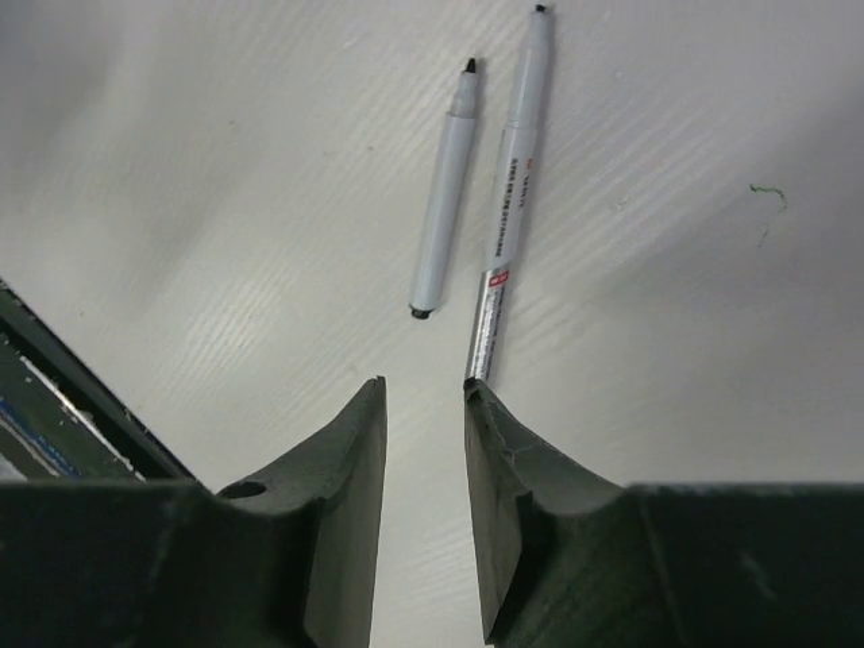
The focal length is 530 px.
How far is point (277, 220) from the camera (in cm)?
20.7
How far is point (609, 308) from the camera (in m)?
0.172
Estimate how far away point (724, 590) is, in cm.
3.1
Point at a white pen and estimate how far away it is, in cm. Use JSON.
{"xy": [456, 135], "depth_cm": 16.0}
